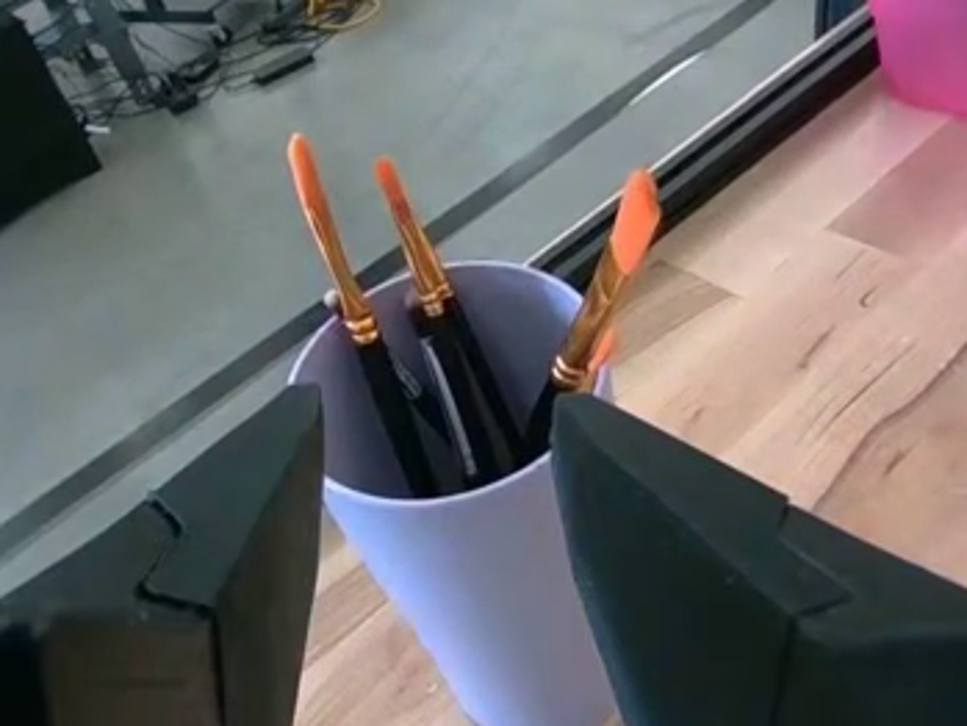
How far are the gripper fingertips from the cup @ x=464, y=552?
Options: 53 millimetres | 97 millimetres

97 millimetres

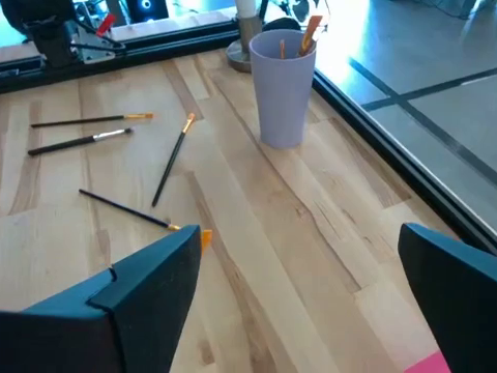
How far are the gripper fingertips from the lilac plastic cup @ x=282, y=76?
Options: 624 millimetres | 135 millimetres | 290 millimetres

290 millimetres

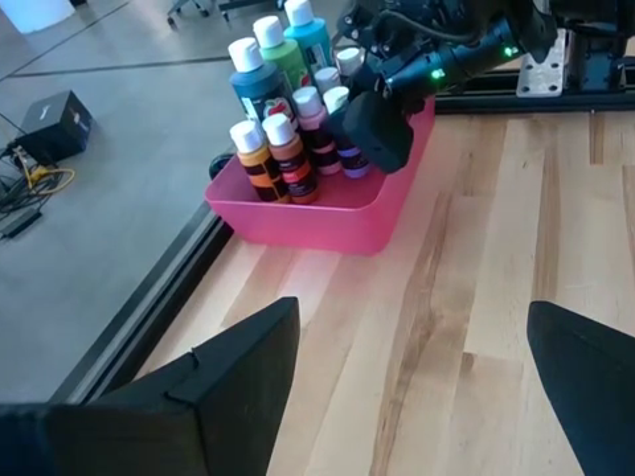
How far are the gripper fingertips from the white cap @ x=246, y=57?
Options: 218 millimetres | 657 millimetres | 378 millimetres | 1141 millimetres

378 millimetres

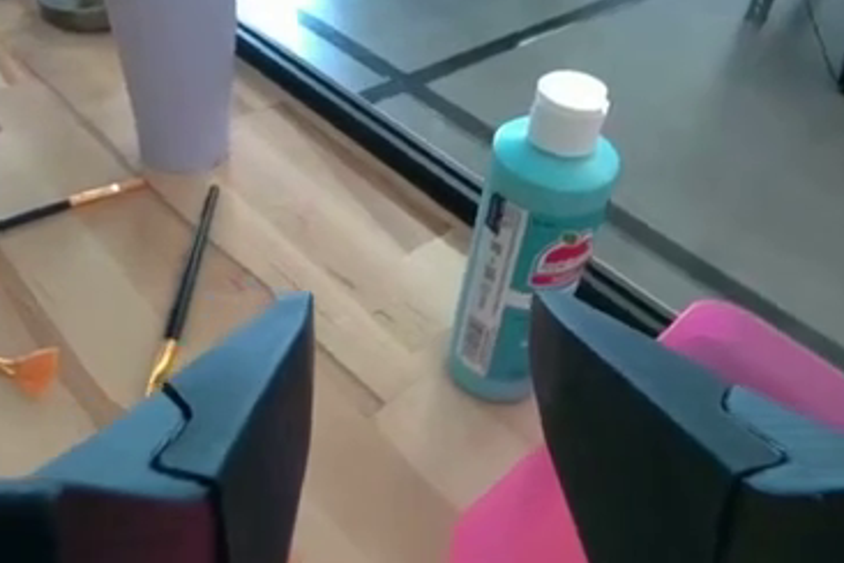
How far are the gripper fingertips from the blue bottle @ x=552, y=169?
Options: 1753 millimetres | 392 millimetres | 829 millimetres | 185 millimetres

185 millimetres

